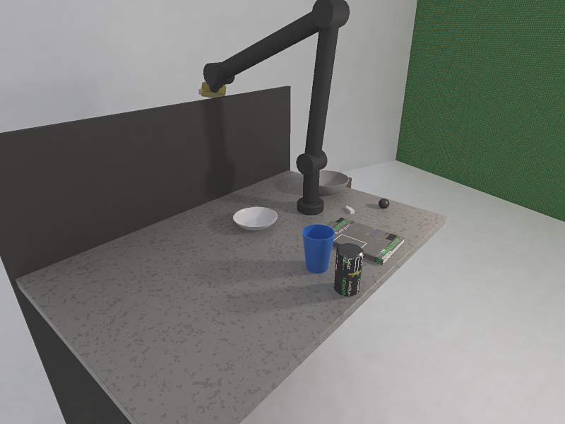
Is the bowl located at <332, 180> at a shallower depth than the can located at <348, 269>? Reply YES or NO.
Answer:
NO
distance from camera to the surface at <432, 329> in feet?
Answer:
roughly 6.9 ft
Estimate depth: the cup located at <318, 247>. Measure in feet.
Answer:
roughly 3.3 ft
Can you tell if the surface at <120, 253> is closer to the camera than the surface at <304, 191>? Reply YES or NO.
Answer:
YES
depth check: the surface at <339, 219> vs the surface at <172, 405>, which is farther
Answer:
the surface at <339, 219>
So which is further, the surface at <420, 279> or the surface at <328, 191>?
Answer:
the surface at <420, 279>
